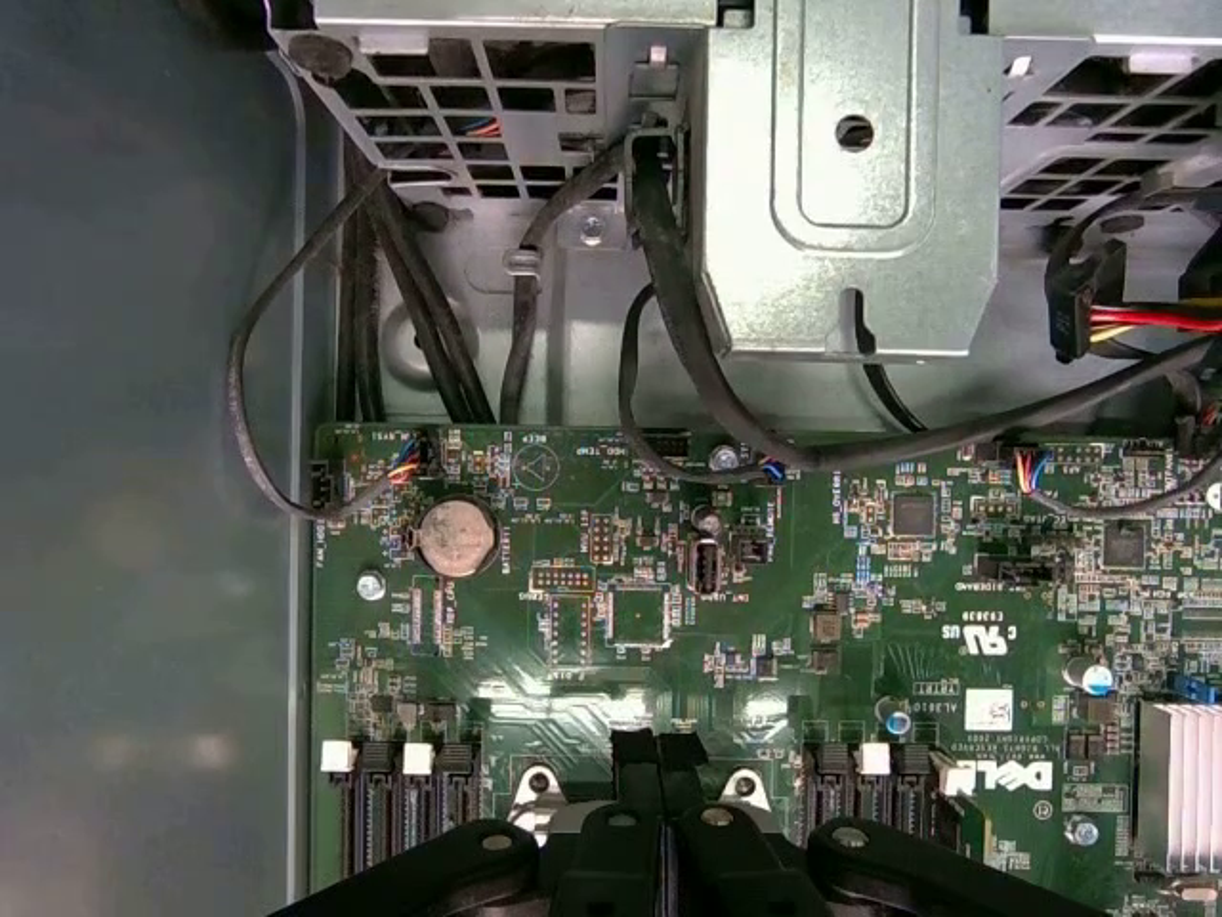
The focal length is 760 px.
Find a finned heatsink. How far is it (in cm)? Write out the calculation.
Position in the image: (1177, 784)
Opposite edges: (1179, 703), (1179, 874)
Span in the image = 874 - 703 = 171 px
Actual span ≈ 4.6 cm
Depth = focal length · actual span / span in the image = 760 · 4.6 / 171 = 20.4 cm
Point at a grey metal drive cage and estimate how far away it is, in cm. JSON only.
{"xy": [839, 172], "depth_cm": 12.1}
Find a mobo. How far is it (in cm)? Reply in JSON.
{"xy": [764, 631], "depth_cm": 20.5}
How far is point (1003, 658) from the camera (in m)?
0.205
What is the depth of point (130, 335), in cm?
13.1
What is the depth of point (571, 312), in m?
0.217
